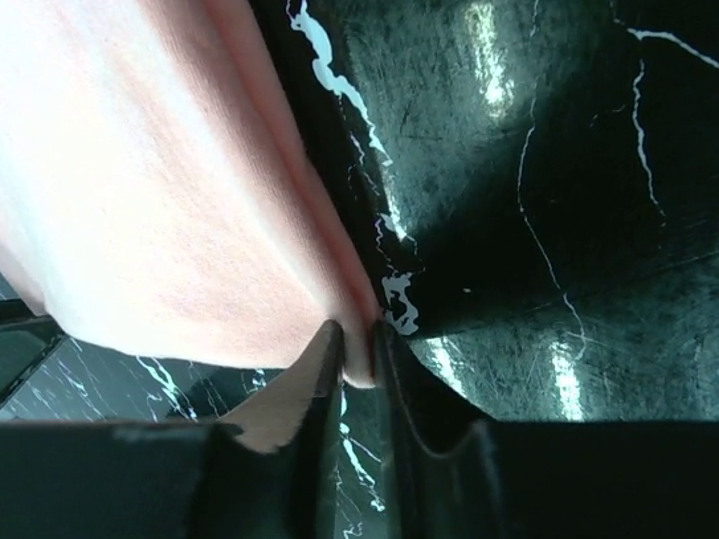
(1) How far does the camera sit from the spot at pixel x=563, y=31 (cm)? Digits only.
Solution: 8.2
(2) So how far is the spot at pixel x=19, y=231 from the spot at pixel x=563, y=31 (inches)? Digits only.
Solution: 8.9
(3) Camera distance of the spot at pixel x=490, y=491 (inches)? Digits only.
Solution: 1.4
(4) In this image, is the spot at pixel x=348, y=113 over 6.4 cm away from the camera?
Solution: yes
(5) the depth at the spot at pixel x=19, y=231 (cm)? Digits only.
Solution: 22.0
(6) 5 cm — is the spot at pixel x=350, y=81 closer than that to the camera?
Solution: no
